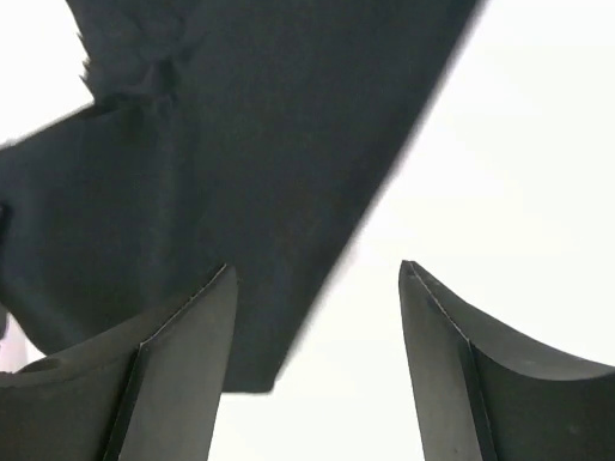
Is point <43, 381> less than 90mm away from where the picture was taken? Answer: yes
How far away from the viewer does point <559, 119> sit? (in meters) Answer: Roughly 0.175m from the viewpoint.
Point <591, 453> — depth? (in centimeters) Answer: Approximately 4.4cm.
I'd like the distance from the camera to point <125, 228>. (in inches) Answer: Roughly 11.4in.
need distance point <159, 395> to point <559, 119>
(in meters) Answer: Close to 0.168m.
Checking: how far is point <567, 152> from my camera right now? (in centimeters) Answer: About 17.5cm.
